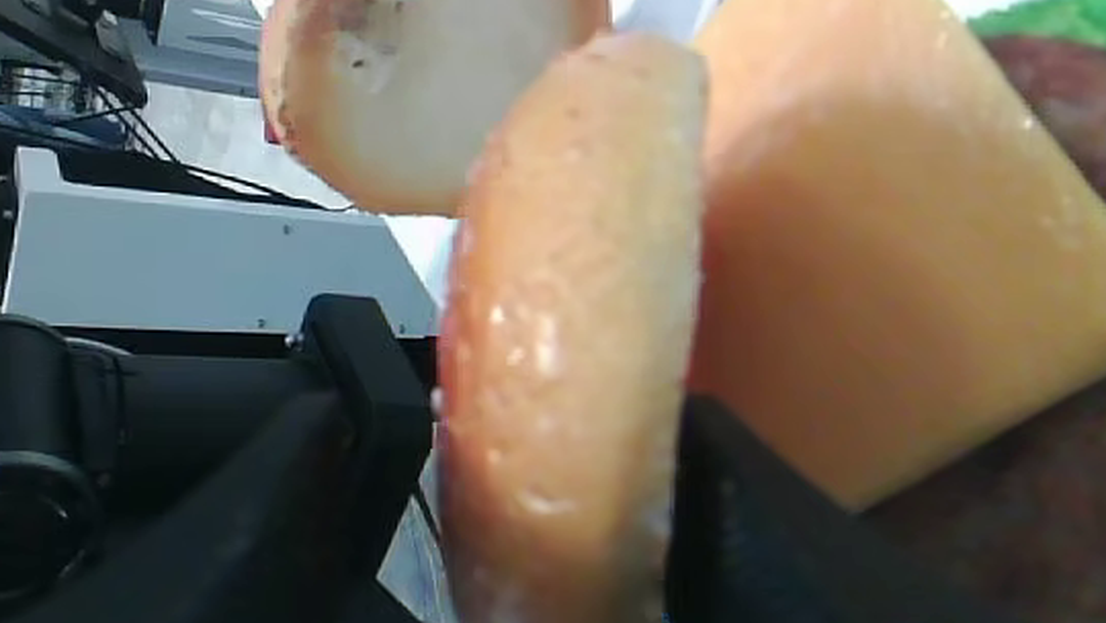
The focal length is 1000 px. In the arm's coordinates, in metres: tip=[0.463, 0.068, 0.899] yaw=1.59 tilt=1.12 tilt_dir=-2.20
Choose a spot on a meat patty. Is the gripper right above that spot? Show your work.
Meat patty: pixel (1037, 521)
Where the gripper would land: (825, 460)
Gap right in the image ≈ 0.025 m
Gap up in the image ≈ -0.008 m
Image right, in the arm's axes = (cos(yaw), sin(yaw)) = (cos(1.59), sin(1.59)) = (-0.019, 1.000)
Image up, in the arm's axes = (-sin(yaw), cos(yaw)) = (-1.000, -0.019)
Move = gap right × image right + gap up × image up = 0.025 × (-0.019, 1.000) + (-0.008) × (-1.000, -0.019) = (0.008, 0.025) m
Goal = tip + move = (0.463, 0.068) + (0.008, 0.025) = (0.471, 0.093) m
Length of the move = √(0.008² + 0.025²) = 0.026 m
Lined up (within 0.02 m)? 0.026 ≥ 0.02, so no
